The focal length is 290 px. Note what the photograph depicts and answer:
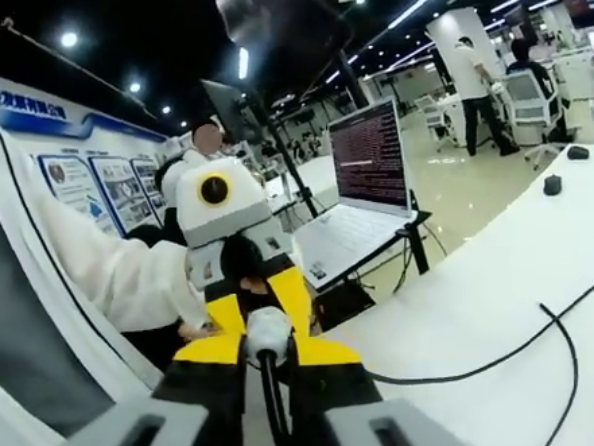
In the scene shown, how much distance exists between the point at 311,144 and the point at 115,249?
15.074 ft

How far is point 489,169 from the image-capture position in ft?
8.770

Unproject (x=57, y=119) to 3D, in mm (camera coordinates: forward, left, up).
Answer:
(1843, 2256, 971)

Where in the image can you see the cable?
(274, 404)

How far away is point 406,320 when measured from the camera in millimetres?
505

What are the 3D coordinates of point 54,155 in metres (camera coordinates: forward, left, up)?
(1.675, 2.003, 0.544)

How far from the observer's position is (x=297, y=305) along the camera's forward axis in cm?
15.7

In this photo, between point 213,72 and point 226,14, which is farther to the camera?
point 213,72

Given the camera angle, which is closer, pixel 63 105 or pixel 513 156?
pixel 63 105

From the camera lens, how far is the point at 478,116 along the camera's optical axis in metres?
3.137

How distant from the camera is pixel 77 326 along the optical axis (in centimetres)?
20.6

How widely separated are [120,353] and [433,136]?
4.995 m

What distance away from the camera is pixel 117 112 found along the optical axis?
3.044 metres

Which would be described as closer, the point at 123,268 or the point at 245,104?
the point at 123,268

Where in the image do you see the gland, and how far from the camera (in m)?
(268,333), 0.119 m

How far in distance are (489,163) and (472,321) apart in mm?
3239

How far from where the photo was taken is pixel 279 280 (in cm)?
17.4

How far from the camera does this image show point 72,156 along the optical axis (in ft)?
6.253

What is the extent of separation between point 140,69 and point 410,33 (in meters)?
5.164
